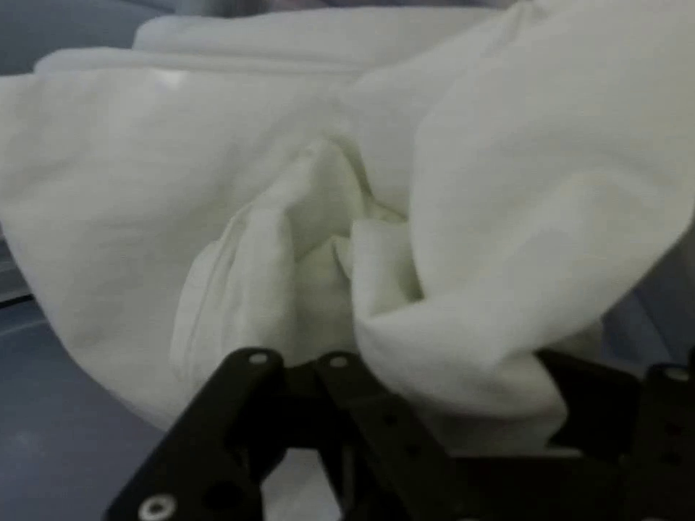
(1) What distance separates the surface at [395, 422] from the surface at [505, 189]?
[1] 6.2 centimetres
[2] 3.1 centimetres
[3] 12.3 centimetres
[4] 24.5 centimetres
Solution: 1
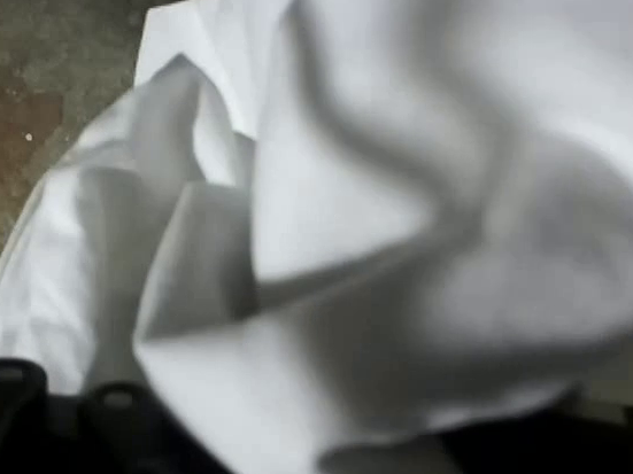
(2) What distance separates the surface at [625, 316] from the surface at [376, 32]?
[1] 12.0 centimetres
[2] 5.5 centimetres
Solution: 2
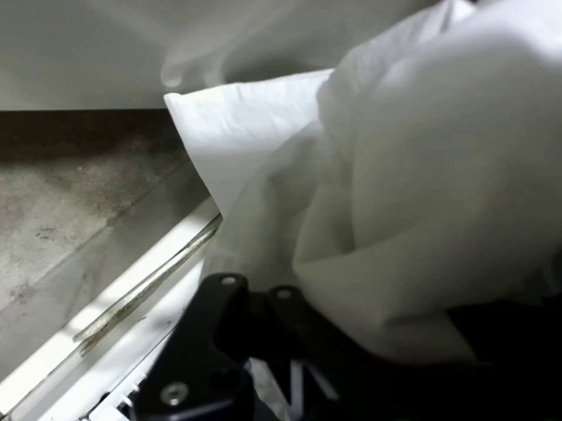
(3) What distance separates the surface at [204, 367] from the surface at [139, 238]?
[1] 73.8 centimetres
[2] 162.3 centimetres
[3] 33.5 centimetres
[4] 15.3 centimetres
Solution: 1
